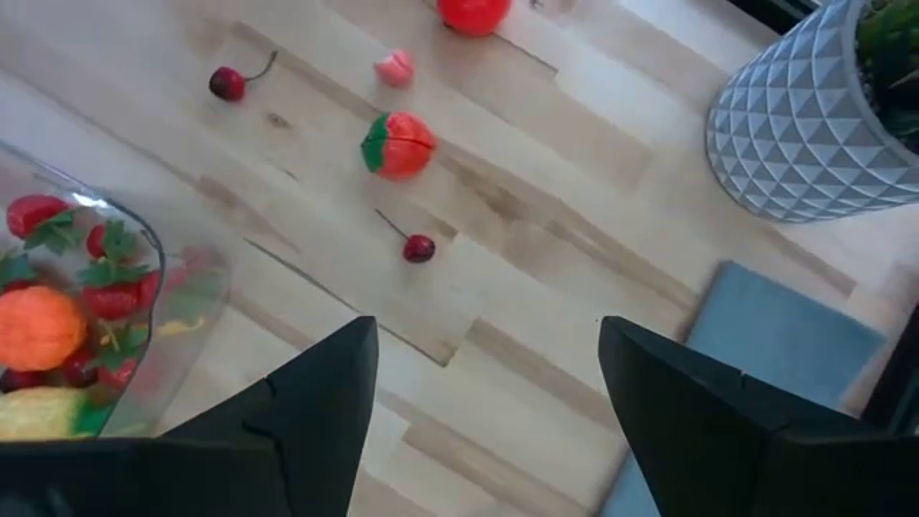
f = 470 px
Prompt: Need to align with the red-and-green strawberry at x=399, y=142: what's my horizontal and vertical correction? Round it. Tell me briefly.
Response: 2 in to the left and 1 in up.

Prompt: What's the remaining forward stroke to the red-and-green strawberry at x=399, y=142? Round it. Tell me briefly.
Response: 8 in.

Prompt: To point my fingers straight at the small red cherry at x=26, y=378, up or down in my image? Tell me briefly.
Response: Camera frame says down.

Prompt: To center the gripper on the small red cherry at x=26, y=378, go left or right? Tell me briefly.
Response: Going by the photo, left.

Prompt: Looking at the image, how far left or right of the fingertips is the red strawberry at x=112, y=300? Round it. Tell me briefly.
Response: It's 9 in to the left.

